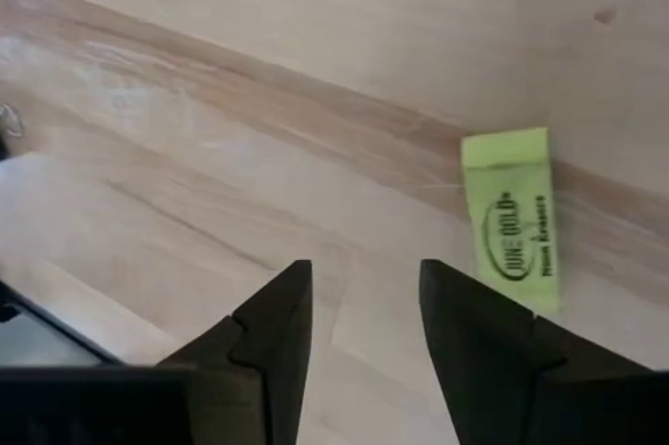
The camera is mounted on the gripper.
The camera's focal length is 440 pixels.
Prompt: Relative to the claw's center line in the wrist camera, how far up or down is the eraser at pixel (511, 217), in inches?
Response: 0.5 in up

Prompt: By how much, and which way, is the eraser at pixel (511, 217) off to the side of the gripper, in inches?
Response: 1.5 in to the right

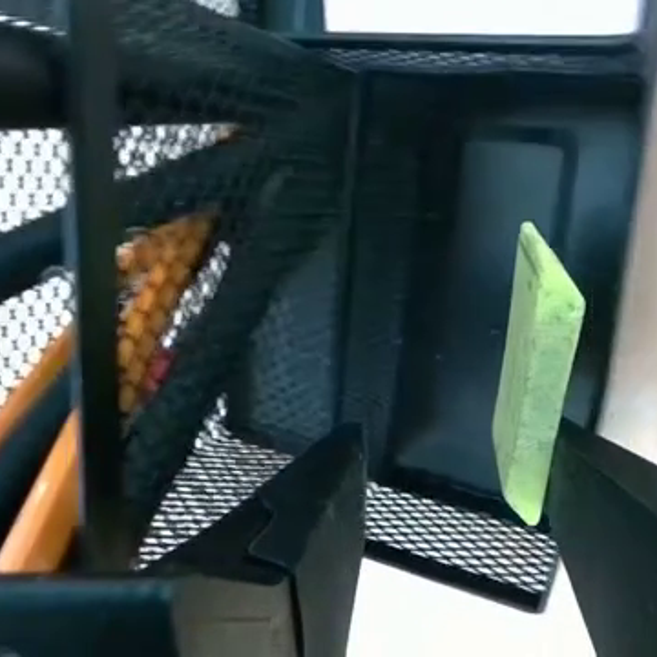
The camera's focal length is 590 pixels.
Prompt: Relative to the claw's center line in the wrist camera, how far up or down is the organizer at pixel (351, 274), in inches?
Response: 0.7 in up

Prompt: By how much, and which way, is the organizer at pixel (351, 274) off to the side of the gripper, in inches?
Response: 0.8 in to the left

